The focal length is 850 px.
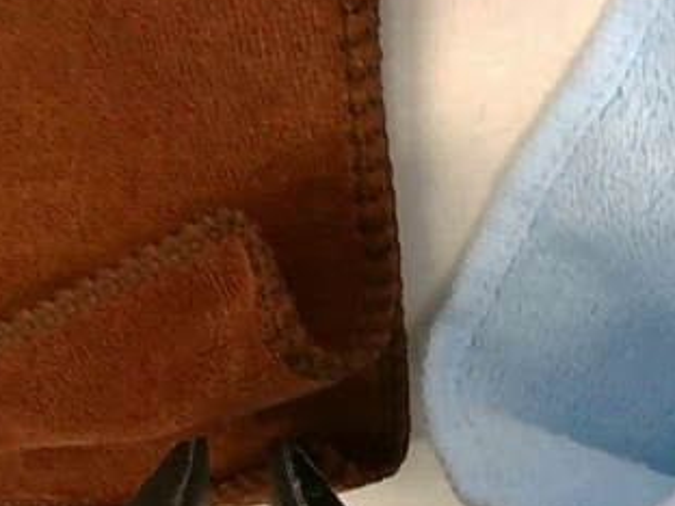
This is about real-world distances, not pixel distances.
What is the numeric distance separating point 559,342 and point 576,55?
4.4 centimetres

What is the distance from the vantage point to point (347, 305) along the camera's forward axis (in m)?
0.142

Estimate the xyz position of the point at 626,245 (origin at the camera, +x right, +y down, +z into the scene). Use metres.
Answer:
(0.042, -0.001, 0.131)

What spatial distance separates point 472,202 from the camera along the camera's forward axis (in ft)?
0.458

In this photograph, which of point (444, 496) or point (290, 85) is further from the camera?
point (444, 496)

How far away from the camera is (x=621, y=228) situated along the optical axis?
13.1 centimetres

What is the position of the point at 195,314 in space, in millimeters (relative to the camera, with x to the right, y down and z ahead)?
(-23, 10, 138)

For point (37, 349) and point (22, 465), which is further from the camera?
point (22, 465)

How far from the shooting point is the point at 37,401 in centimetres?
15.1

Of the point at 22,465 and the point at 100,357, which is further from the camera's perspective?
the point at 22,465

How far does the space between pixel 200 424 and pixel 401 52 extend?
7.2 cm

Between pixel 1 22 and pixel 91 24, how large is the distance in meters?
0.017

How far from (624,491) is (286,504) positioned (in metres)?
0.049

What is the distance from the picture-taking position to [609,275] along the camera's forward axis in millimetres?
134

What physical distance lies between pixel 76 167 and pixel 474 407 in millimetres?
79

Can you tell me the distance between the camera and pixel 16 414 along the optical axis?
0.153 meters

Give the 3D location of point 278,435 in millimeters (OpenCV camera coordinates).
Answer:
(-11, 33, 153)

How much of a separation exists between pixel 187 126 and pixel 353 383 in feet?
0.169

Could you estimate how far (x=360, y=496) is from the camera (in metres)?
0.162

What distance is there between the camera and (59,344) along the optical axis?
14.8cm

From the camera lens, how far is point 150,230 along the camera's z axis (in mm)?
149
